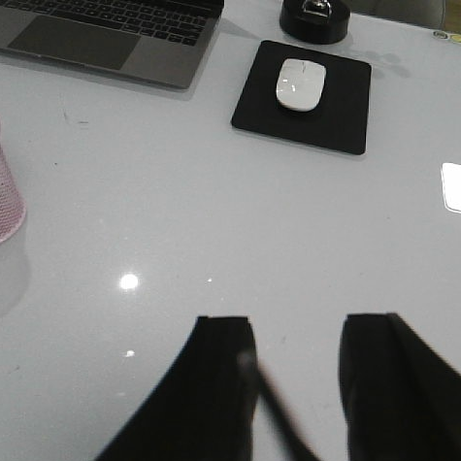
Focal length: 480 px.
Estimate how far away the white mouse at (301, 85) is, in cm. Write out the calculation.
Actual size ≈ 5.8 cm
Edges: (277, 79), (321, 90)
Size in pixels = √((321 - 277)² + (90 - 79)²) = 45 px
Depth = focal length × actual size / size in pixels = 480 × 5.8 / 45 = 61.9 cm
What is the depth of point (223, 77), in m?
0.627
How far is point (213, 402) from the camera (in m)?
0.080
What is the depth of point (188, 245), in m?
0.448
